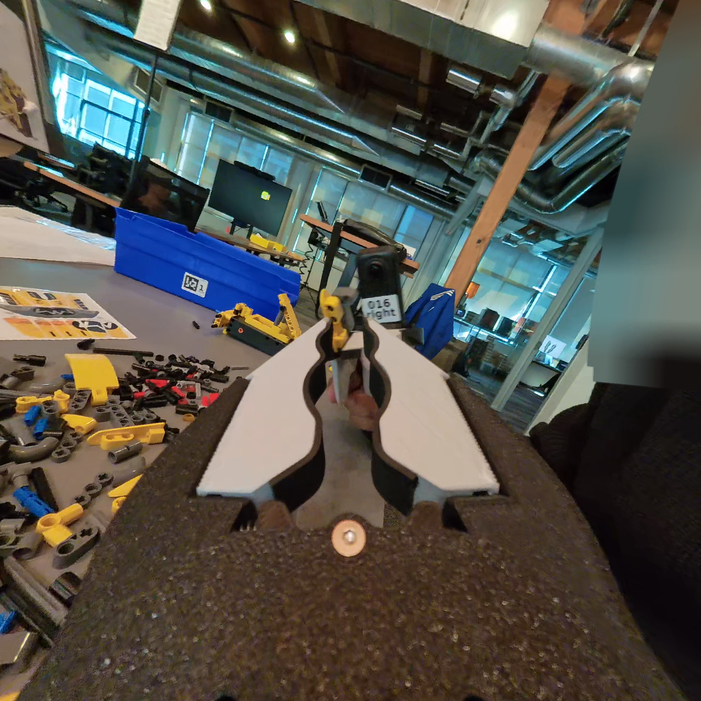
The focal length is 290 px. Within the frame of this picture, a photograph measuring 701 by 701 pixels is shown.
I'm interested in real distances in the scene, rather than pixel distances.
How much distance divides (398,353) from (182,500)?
0.08 metres

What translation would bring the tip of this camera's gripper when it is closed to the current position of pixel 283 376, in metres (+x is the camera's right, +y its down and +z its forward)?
(-0.022, 0.023, -0.057)

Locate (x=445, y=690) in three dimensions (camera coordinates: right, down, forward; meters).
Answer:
(0.012, 0.043, 0.037)

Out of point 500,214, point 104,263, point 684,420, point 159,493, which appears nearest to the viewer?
point 159,493

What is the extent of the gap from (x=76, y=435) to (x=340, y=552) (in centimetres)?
21.1

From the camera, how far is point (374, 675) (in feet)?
0.12

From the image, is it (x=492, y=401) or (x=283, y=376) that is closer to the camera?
(x=283, y=376)

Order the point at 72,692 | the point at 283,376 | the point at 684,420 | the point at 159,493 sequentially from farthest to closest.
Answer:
1. the point at 684,420
2. the point at 283,376
3. the point at 159,493
4. the point at 72,692

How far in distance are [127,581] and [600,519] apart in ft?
0.96

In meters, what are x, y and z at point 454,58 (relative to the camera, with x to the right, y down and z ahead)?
(0.780, -2.192, 2.209)

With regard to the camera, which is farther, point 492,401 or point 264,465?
point 492,401

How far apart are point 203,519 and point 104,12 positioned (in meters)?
7.23

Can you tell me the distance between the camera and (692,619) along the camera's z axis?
148mm

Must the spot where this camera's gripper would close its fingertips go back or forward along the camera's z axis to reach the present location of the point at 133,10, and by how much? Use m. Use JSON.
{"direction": "forward", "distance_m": 4.058}

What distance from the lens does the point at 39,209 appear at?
320.4 centimetres

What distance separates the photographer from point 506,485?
0.07m

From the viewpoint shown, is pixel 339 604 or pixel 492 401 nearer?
pixel 339 604

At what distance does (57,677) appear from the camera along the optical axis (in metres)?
0.04

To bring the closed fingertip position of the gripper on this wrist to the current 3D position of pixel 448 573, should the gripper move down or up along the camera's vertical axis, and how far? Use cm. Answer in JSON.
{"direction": "down", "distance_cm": 5.0}

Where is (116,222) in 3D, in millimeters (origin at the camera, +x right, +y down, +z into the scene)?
(-372, -204, 468)

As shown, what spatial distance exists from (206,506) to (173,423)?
0.649ft

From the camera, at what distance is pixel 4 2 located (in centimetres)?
29.7

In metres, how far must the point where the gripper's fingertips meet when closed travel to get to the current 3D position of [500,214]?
3.00

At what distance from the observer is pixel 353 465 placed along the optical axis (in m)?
0.27

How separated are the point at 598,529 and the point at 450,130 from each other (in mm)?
4704

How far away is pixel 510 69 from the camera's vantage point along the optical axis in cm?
210.4

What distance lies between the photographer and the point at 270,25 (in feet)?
12.03
